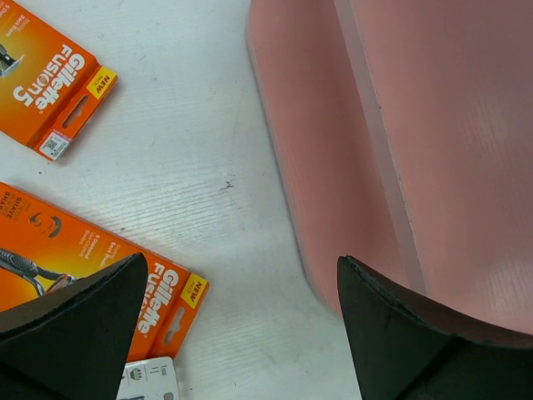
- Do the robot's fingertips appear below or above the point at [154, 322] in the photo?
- above
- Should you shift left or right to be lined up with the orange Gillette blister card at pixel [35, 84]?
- left
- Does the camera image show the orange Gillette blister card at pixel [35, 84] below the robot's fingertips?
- no
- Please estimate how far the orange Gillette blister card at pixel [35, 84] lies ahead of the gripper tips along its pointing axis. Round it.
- 8 inches
